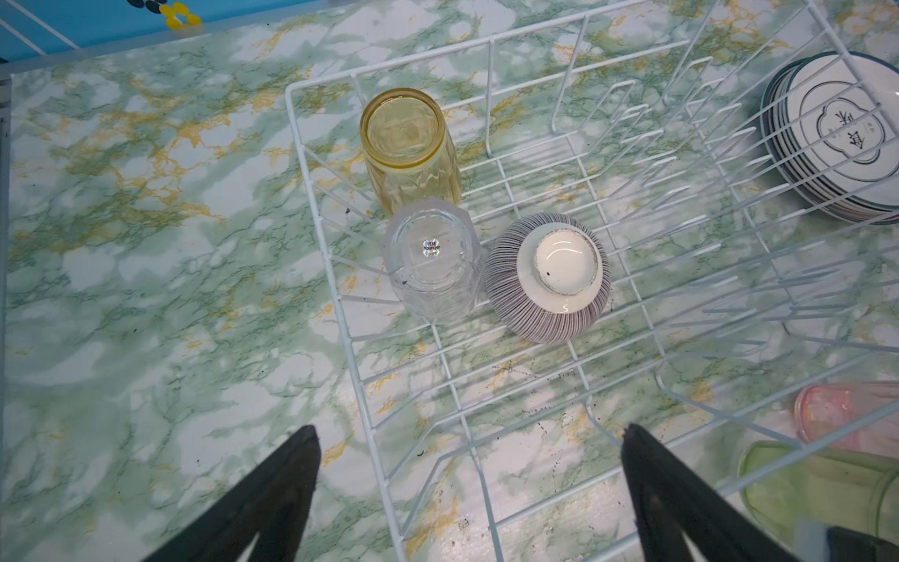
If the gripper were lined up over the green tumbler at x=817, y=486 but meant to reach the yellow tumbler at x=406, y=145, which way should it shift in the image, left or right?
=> left
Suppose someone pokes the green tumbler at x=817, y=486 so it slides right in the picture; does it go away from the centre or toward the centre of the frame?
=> away from the centre
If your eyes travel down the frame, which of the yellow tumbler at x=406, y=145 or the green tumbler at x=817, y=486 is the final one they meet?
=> the green tumbler
